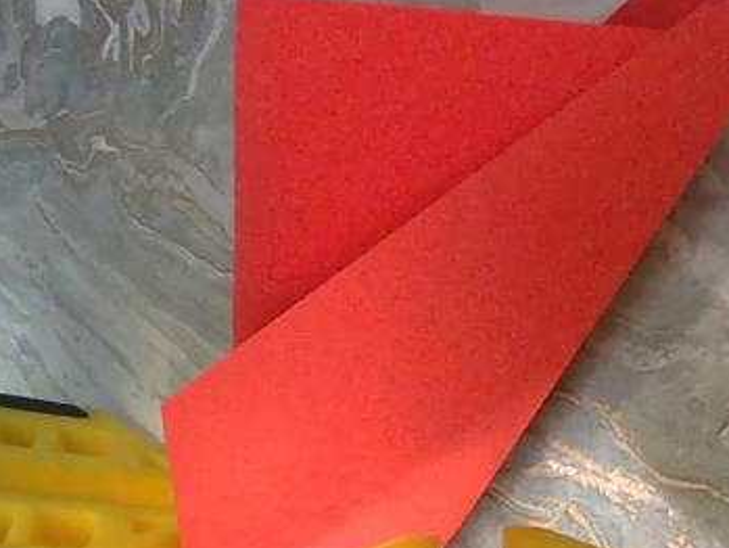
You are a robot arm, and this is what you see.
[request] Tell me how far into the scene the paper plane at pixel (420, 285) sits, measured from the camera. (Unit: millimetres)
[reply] Maybe 109mm.
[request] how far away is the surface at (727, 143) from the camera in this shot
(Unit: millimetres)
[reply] Roughly 86mm.
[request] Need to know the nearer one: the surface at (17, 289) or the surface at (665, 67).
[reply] It's the surface at (665, 67).
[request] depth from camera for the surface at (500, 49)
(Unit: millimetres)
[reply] It's about 102mm away.
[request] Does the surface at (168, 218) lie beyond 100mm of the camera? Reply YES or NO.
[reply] YES.
